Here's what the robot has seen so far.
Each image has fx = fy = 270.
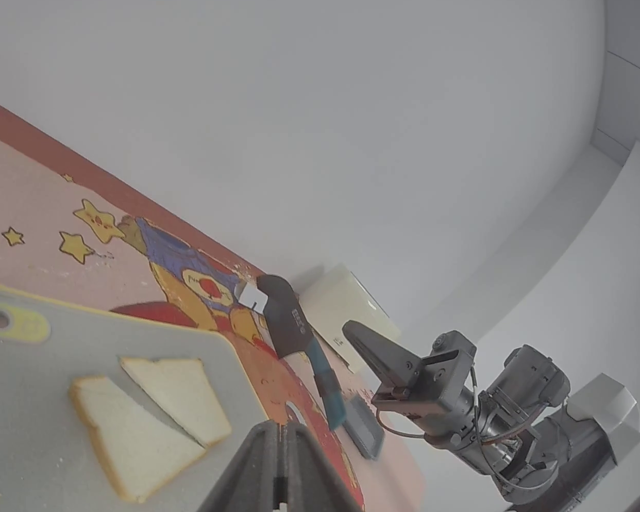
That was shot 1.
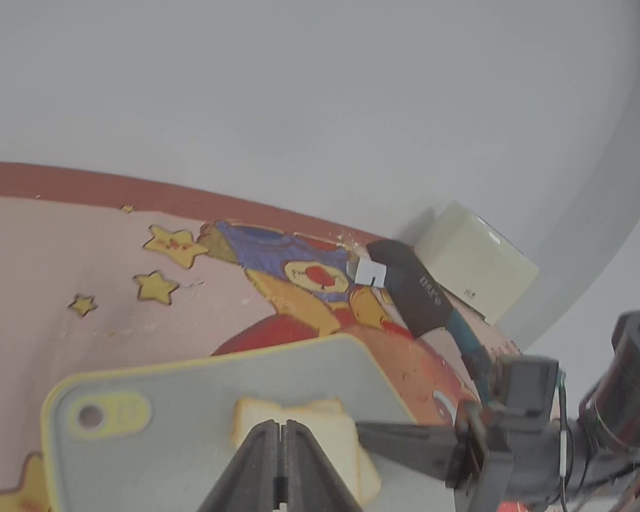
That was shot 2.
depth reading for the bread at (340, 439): 13 cm
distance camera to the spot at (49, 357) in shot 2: 9 cm
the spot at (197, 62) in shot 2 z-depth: 27 cm
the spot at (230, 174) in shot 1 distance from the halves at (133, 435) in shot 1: 41 cm
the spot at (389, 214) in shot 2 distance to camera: 59 cm
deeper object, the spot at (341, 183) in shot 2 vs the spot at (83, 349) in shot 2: The spot at (341, 183) in shot 2
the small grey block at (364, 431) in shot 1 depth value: 43 cm
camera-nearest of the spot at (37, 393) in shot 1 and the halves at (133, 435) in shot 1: The spot at (37, 393) in shot 1
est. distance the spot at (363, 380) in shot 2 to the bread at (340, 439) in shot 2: 8 cm
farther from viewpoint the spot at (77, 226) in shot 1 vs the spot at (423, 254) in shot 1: The spot at (423, 254) in shot 1
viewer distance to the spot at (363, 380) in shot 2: 21 cm
